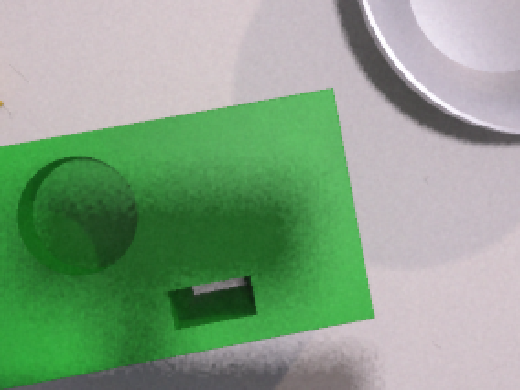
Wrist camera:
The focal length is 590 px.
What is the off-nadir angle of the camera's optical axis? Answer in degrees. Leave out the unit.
2
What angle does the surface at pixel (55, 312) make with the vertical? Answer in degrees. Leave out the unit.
90
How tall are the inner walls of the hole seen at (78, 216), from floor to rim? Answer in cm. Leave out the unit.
1.4
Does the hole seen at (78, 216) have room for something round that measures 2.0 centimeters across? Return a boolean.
true
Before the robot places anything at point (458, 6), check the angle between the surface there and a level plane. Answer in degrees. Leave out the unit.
0
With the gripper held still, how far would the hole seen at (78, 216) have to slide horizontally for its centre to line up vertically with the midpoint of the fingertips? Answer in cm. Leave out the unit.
7.8
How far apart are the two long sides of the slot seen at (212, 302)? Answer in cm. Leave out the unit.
1.4
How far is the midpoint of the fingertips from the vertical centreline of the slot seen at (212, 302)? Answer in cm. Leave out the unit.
2.5
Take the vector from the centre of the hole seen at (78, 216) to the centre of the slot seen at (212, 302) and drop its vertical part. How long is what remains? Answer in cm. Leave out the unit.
5.5
